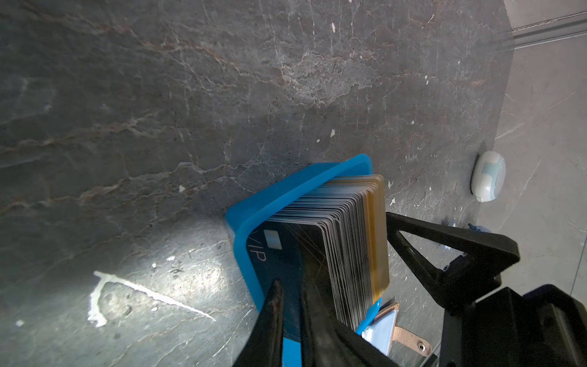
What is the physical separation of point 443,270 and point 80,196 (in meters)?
0.230

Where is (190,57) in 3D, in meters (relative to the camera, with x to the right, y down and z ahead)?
(-0.048, -0.051, 0.097)

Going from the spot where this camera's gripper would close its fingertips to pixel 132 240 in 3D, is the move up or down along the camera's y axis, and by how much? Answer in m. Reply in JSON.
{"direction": "up", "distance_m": 0.022}

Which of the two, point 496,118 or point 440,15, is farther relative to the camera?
point 496,118

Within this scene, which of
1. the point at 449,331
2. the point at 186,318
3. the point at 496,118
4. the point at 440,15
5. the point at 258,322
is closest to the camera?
the point at 258,322

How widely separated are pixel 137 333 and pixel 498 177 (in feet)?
2.003

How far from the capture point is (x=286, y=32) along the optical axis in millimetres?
125

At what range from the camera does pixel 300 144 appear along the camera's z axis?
0.476 feet

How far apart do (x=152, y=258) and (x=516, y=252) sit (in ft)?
0.674

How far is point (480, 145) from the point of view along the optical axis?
45.9 cm

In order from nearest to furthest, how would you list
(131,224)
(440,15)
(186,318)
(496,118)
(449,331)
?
(131,224) → (186,318) → (449,331) → (440,15) → (496,118)

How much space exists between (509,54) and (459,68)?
13.75 inches

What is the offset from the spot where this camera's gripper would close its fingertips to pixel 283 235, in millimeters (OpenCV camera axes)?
(-4, -22, 8)

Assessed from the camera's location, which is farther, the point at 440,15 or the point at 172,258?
the point at 440,15

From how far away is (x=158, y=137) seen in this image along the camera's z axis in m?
0.095

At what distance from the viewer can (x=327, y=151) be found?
16.2 centimetres

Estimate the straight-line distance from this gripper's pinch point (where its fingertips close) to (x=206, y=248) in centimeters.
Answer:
5.4

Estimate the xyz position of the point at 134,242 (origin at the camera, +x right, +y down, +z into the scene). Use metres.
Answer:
(-0.074, 0.030, 0.095)

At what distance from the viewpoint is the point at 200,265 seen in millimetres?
116

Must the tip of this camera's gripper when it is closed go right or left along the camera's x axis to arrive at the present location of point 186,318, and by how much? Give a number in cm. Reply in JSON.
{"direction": "left", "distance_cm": 6.0}

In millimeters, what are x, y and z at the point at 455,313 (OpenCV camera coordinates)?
(117, 94, 147)

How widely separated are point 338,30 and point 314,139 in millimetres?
76

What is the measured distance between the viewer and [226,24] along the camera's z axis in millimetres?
104

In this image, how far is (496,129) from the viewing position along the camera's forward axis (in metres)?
0.530

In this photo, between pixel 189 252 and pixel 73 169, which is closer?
pixel 73 169

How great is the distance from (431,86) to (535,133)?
51.5cm

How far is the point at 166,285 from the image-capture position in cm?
10.7
